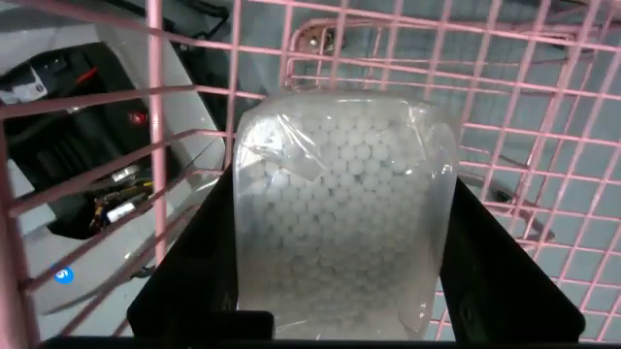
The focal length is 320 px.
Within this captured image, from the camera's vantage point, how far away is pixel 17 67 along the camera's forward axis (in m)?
0.558

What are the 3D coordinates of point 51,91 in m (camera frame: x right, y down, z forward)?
(-0.467, -0.159, 0.571)

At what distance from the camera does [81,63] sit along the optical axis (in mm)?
538

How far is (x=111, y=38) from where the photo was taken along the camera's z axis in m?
0.506

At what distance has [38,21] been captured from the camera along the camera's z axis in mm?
489

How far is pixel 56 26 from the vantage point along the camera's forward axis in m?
0.489

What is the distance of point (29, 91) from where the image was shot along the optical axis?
57.6cm

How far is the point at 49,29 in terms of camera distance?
488 mm

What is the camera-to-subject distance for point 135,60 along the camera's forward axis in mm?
533

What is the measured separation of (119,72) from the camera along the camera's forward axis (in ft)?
1.748
